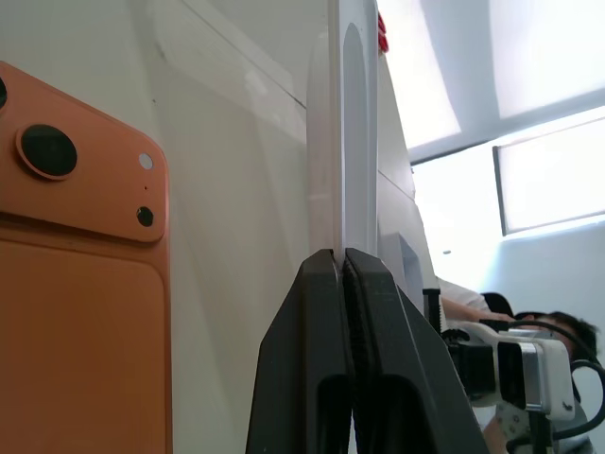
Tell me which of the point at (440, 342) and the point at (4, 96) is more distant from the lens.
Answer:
I'd go with the point at (4, 96).
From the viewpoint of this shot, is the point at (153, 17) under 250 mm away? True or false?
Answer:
True.
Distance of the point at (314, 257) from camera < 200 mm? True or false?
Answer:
True.
